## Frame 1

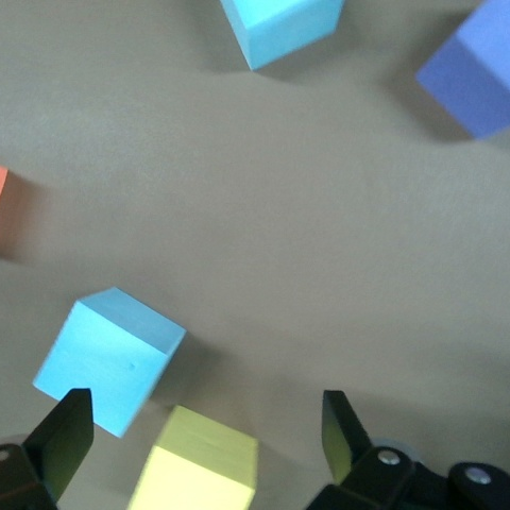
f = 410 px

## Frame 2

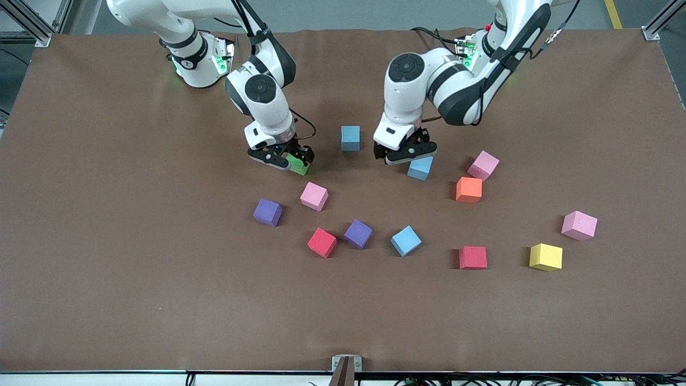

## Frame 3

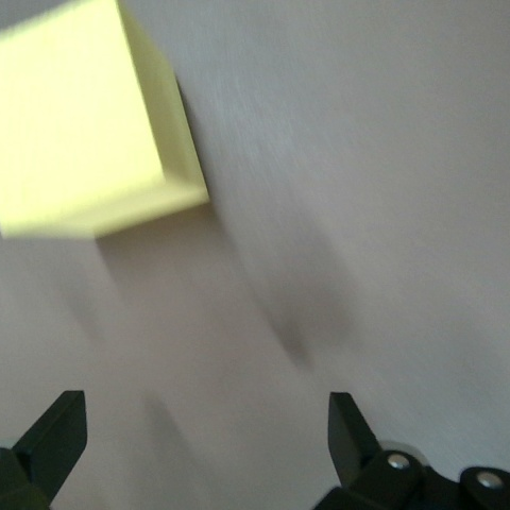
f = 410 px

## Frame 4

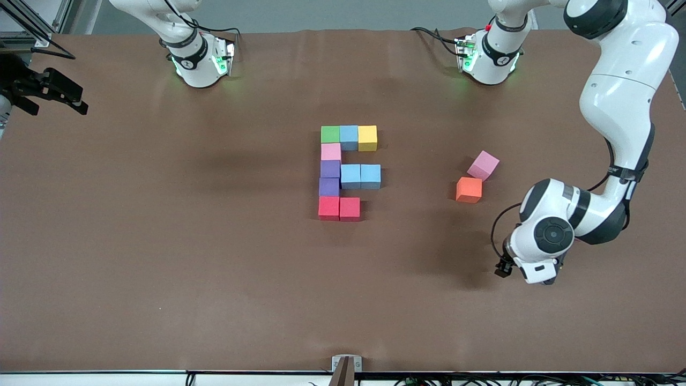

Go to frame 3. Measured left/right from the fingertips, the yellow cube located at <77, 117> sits 4.0cm to the left.
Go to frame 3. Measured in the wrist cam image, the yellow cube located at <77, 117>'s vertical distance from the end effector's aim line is 11.0cm up.
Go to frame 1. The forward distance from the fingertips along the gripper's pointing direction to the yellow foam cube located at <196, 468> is 6.8cm.
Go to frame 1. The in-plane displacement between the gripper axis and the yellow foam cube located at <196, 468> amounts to 1.1cm to the left and 6.5cm down.
